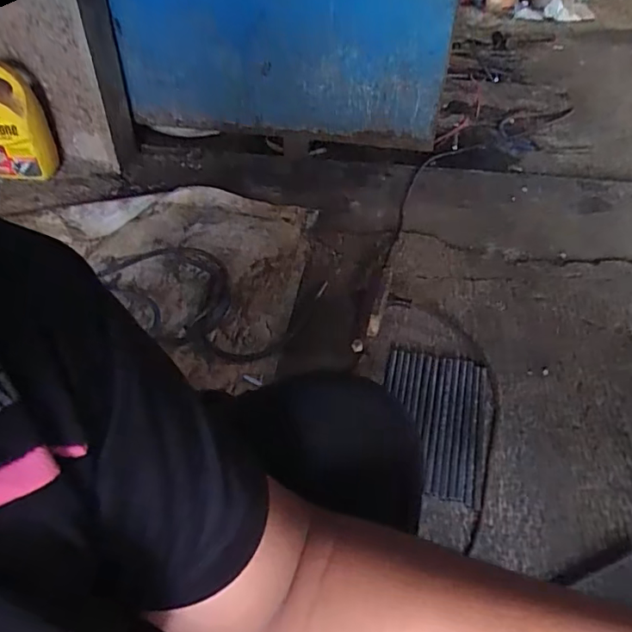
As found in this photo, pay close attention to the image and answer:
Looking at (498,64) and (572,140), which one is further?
(498,64)

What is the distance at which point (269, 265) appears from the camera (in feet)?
4.038

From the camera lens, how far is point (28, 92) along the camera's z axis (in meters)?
1.349

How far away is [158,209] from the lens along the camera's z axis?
1.383 metres

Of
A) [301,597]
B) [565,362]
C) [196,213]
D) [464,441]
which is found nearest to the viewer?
[301,597]

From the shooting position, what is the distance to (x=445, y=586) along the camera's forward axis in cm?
27.7

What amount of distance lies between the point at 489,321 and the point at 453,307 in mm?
76

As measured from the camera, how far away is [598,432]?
91.2cm

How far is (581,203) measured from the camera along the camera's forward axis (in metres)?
1.452

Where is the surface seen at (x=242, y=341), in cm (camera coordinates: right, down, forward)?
(-14.8, 5.1, 106.3)

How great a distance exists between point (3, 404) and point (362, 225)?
1282 mm

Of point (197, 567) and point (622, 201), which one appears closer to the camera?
point (197, 567)

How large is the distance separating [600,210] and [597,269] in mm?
311

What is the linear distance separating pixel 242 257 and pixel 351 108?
533 mm

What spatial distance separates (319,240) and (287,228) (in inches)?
4.48

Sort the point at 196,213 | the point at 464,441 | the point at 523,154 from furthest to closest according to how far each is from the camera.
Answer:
the point at 523,154 → the point at 196,213 → the point at 464,441

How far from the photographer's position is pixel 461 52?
85.77 inches

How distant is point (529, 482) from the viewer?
839 mm

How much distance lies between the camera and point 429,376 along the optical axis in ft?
3.179

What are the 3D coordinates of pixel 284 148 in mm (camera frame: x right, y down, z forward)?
(-95, -504, 1608)

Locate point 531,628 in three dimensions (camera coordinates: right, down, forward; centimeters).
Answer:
(10.1, 14.7, 25.4)

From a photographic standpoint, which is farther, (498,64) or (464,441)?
(498,64)

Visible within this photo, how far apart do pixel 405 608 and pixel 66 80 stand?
1523 millimetres
